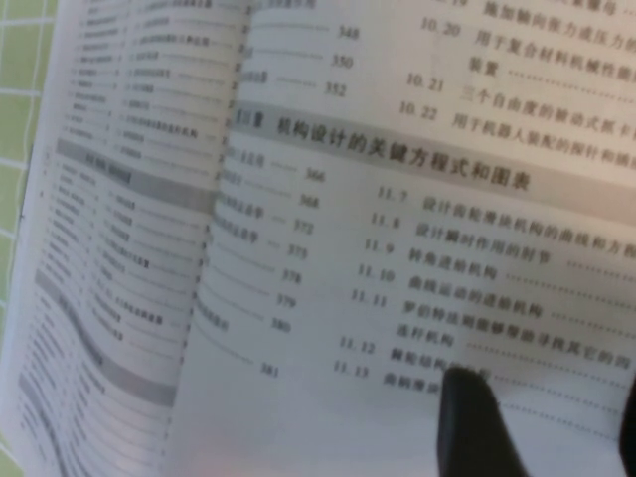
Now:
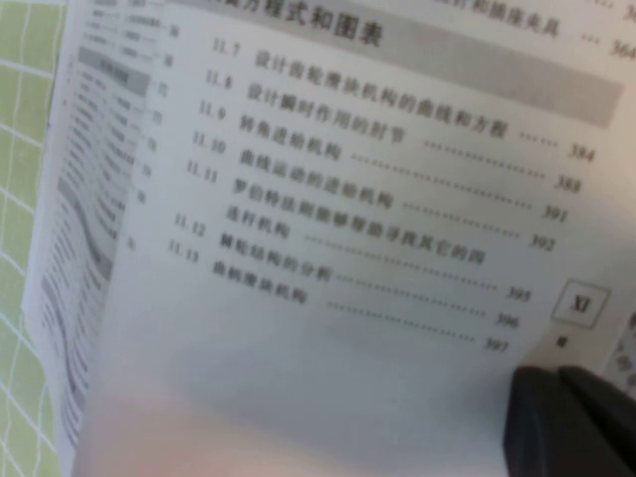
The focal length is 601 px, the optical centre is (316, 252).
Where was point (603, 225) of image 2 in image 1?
out of view
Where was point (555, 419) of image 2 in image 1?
on the gripper
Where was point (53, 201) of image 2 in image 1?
[29, 294]
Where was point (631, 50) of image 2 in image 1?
out of view
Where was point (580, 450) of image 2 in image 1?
on the gripper
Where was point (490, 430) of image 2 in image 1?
out of view
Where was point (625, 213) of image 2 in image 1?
out of view
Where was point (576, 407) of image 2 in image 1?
on the gripper
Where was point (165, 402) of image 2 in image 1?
out of view
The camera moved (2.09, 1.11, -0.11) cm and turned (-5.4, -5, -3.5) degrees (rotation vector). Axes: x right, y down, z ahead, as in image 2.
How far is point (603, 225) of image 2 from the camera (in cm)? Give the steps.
Same point in image 1: out of view, so can't triangulate
Estimated depth ≈ 11.6 cm
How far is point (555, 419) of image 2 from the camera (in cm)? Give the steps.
Same point in image 1: it moves with the camera, so can't triangulate
Estimated depth ≈ 9.4 cm
